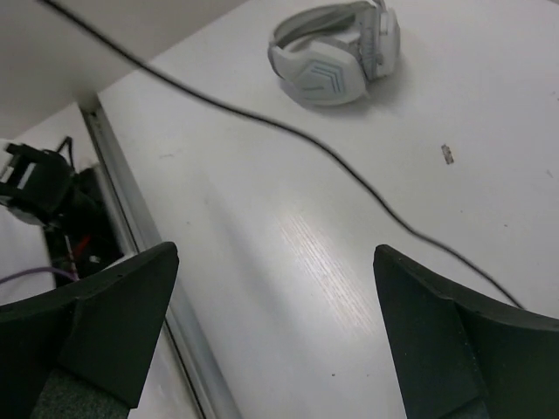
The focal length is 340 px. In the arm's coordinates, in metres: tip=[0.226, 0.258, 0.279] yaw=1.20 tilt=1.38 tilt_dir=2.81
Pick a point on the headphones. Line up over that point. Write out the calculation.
Headphones: at (330, 72)
Going straight down, the gripper lands at: (336, 339)
Gap right in the picture ≈ 0.022 m
Gap up in the picture ≈ 0.327 m
Picture right, in the arm's axes = (cos(yaw), sin(yaw)) = (cos(1.20), sin(1.20)) = (0.362, 0.932)
Picture up, in the arm's axes = (-sin(yaw), cos(yaw)) = (-0.932, 0.362)
Move = gap right × picture right + gap up × picture up = 0.022 × (0.362, 0.932) + 0.327 × (-0.932, 0.362) = (-0.297, 0.139) m
Target = tip + move = (0.226, 0.258) + (-0.297, 0.139) = (-0.071, 0.397) m
Length of the move = √((-0.297)² + 0.139²) = 0.328 m
Lined up before the move (within 0.02 m)? 0.328 ≥ 0.02, so no
